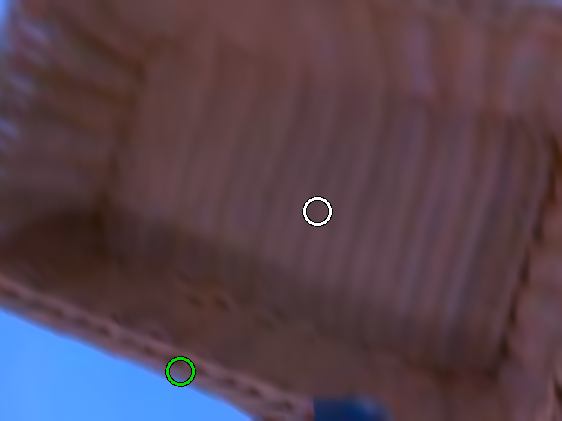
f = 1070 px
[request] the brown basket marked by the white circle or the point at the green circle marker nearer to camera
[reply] point at the green circle marker
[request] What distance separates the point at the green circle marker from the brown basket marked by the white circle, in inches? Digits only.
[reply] 6.2
